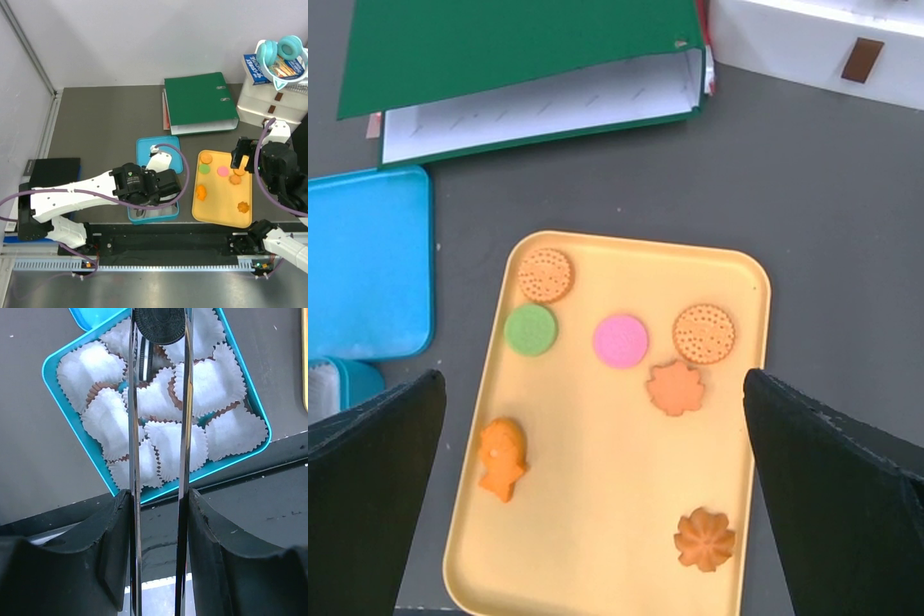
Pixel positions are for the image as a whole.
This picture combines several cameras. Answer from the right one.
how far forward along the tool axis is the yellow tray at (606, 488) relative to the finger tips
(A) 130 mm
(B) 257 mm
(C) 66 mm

C

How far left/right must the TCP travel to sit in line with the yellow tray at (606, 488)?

5 mm to the right

